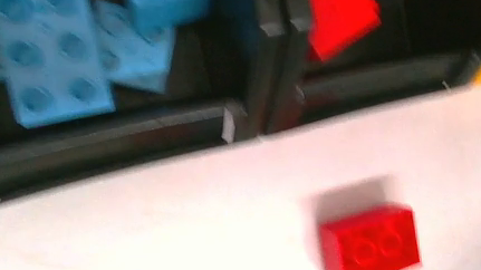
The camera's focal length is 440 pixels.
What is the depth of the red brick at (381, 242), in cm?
23.6
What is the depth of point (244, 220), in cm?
22.4
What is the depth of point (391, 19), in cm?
24.8
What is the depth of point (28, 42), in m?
0.147
